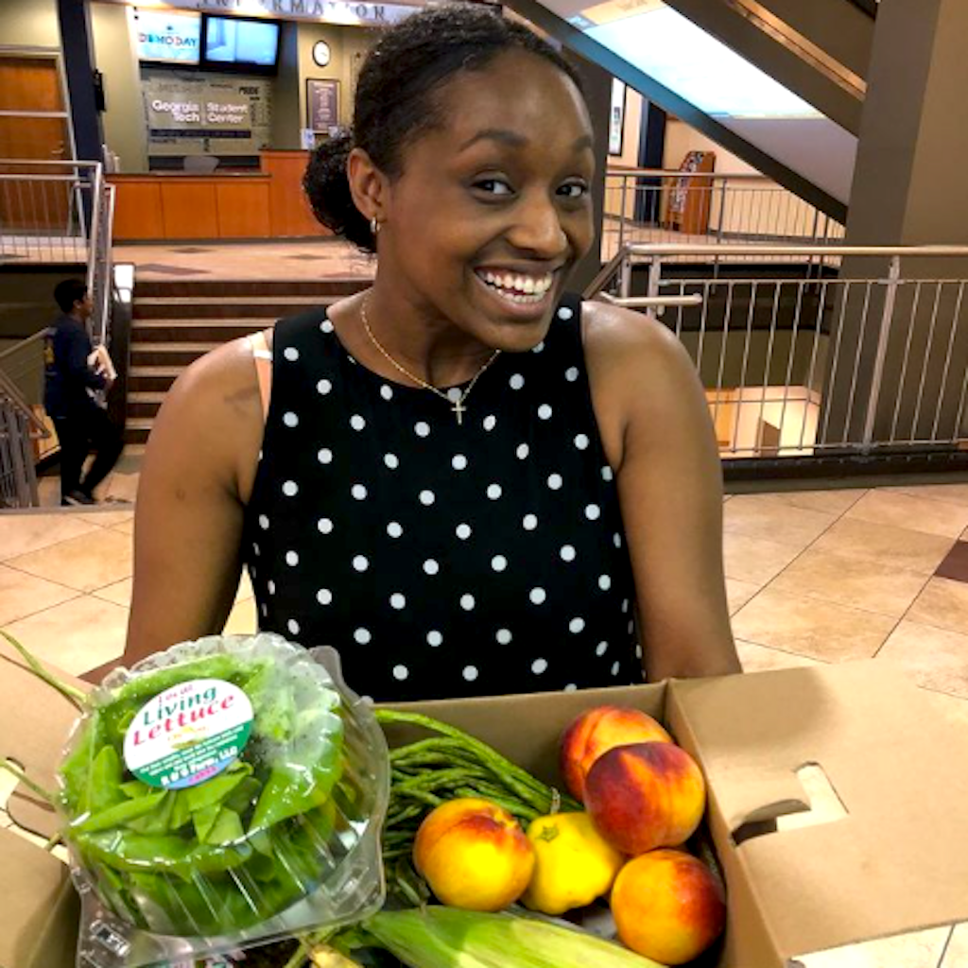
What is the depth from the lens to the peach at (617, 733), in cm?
71.8
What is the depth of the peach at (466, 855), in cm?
62.9
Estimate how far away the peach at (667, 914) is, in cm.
62.6
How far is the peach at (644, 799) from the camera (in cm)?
65.5
